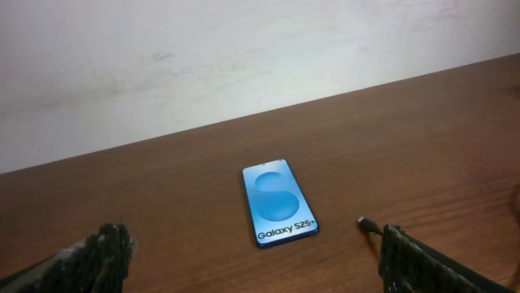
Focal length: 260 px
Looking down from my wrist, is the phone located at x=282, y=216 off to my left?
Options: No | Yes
No
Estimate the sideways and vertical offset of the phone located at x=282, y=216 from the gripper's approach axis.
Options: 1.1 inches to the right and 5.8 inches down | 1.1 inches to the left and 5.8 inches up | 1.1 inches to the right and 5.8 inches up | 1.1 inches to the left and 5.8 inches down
1.1 inches to the right and 5.8 inches down
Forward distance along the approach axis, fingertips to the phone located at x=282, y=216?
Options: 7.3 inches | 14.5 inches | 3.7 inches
7.3 inches
